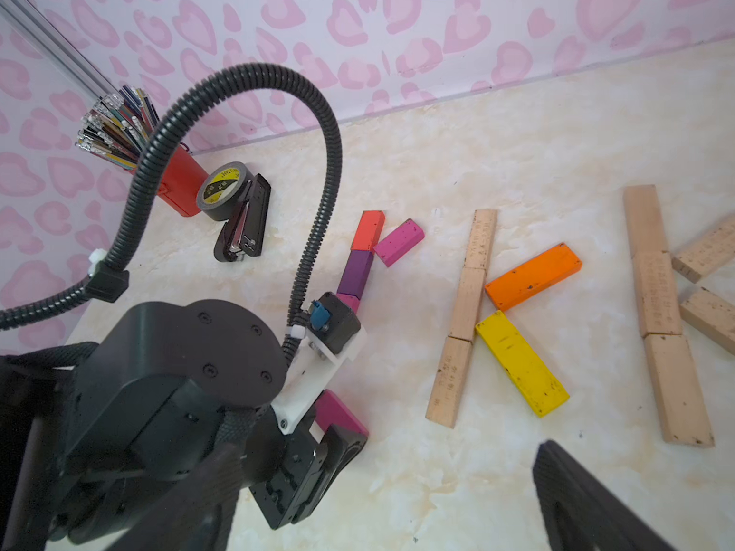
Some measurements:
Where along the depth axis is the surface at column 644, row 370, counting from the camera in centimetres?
25.4
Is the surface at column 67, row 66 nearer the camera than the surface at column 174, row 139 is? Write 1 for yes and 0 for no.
0
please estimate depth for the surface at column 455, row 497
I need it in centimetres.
26.3
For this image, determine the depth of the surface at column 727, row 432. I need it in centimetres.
21.8
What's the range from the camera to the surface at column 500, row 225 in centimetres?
37.1
